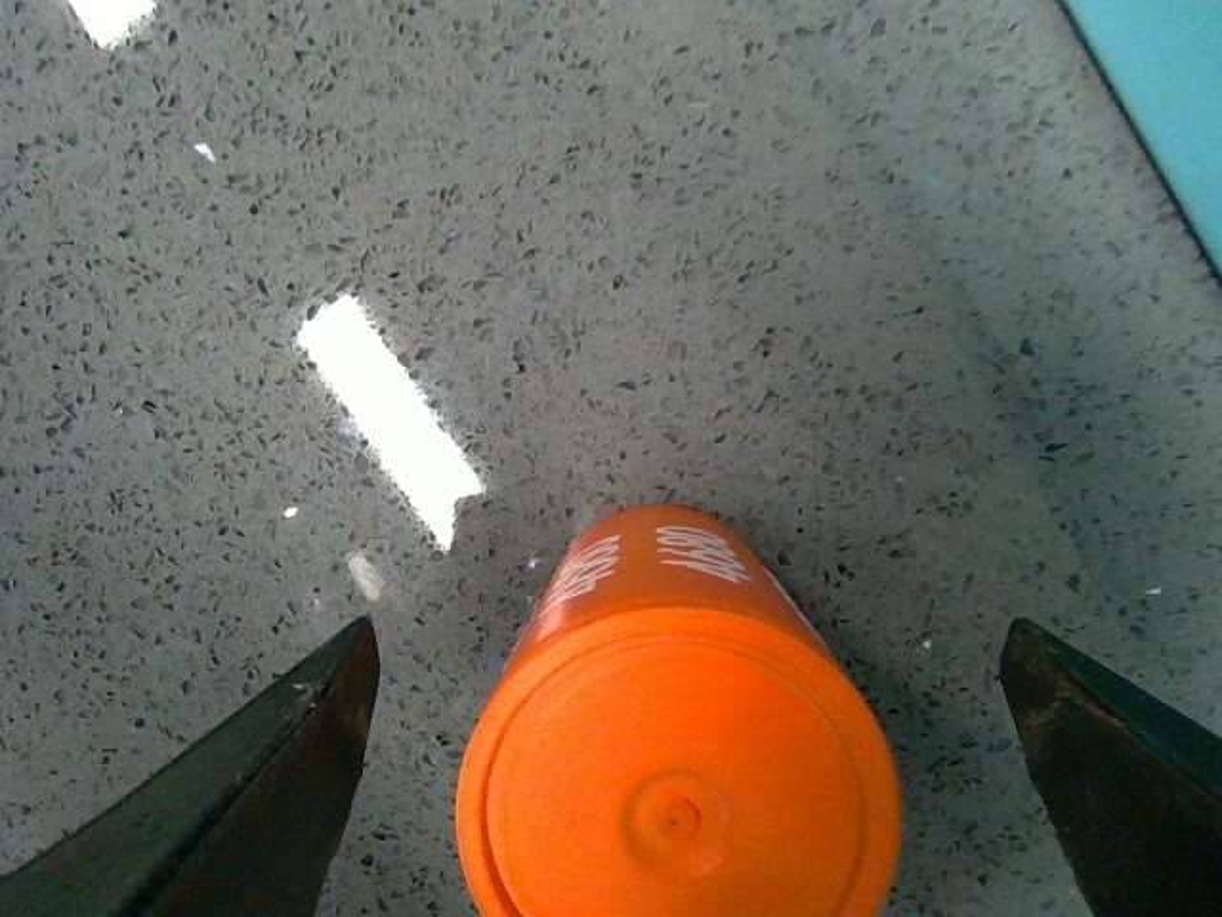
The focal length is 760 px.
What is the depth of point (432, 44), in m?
0.15
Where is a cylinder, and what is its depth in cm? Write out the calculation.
Position in the image: (678, 763)
Edges: (484, 710), (871, 710)
Span in the image = 871 - 484 = 387 px
Physical span ≈ 3.9 cm
Distance from the camera = focal length · physical span / span in the image = 760 · 3.9 / 387 = 7.7 cm
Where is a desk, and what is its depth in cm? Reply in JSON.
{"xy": [766, 289], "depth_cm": 15.1}
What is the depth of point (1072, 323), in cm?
15.0
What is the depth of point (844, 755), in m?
0.07
